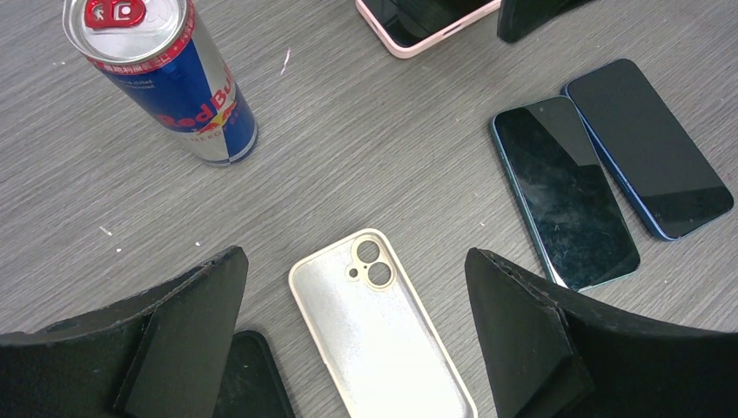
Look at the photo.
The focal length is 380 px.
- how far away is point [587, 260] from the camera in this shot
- 27 centimetres
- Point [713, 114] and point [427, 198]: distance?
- 26 centimetres
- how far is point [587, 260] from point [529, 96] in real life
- 14 centimetres
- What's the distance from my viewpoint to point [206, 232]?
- 27 centimetres
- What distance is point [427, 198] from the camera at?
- 29 centimetres
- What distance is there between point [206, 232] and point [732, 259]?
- 40 centimetres
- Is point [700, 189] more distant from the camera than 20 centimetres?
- yes
